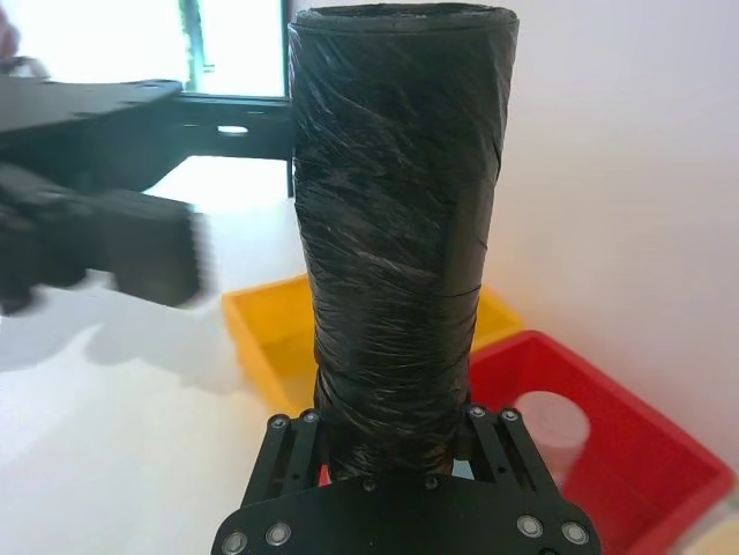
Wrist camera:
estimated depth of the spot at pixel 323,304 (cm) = 11.9
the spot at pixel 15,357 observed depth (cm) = 40.5
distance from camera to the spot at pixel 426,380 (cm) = 12.3
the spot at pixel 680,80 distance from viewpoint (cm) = 34.9
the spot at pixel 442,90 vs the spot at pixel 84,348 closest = spot at pixel 442,90
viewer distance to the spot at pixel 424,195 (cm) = 9.3
